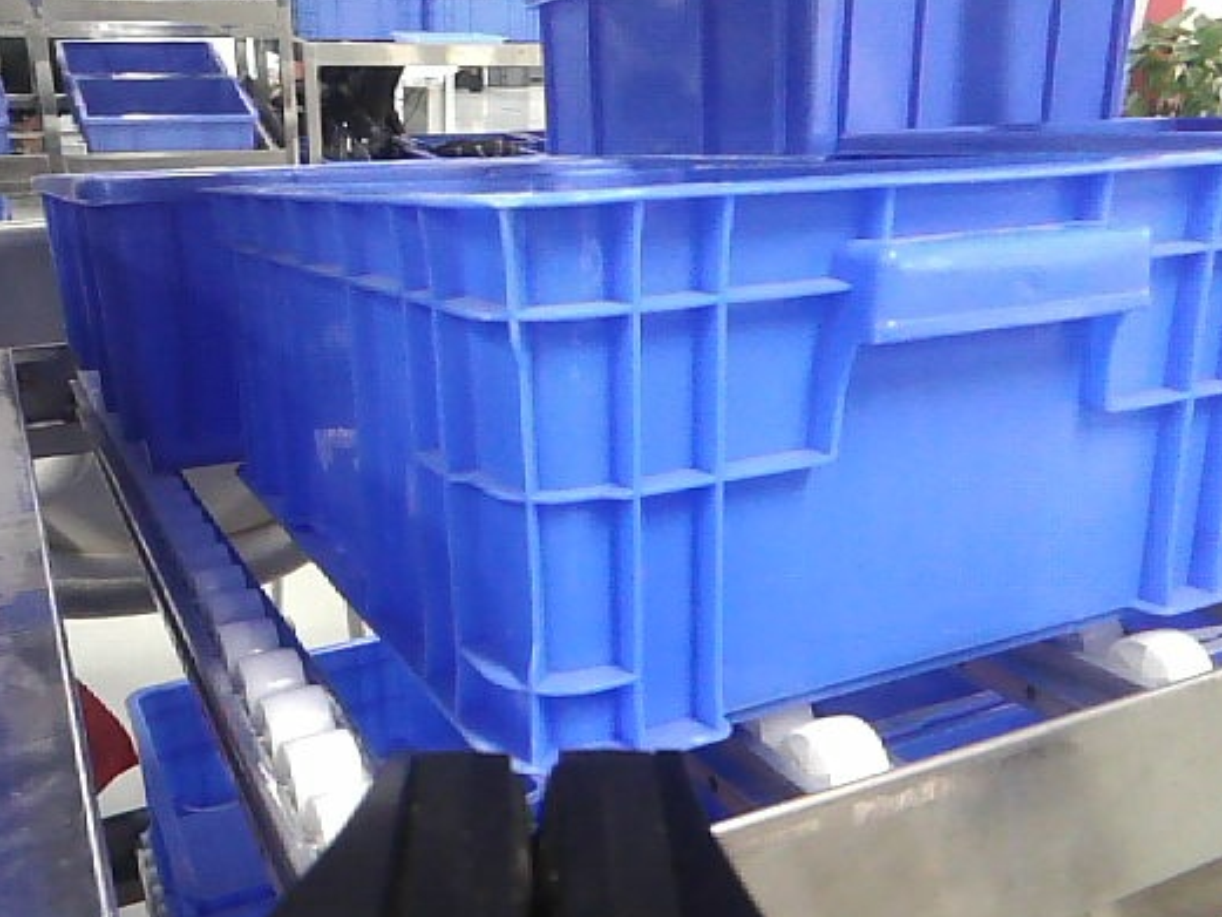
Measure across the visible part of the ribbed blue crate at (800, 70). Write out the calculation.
True size ≈ 44.7 cm
Opposite edges: (547, 70), (1122, 70)
Size in the image = 1122 − 547 = 575 px
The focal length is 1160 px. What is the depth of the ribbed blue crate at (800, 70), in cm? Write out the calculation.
Depth = focal length × true size ÷ size in the image = 1160 × 44.7 ÷ 575 = 90.2 cm
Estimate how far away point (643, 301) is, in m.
0.299
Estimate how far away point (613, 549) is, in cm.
32.1
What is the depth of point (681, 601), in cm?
33.3
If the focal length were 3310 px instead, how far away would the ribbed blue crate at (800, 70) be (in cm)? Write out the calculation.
Depth = focal length × true size ÷ size in the image = 3310 × 44.7 ÷ 575 = 257.3 cm
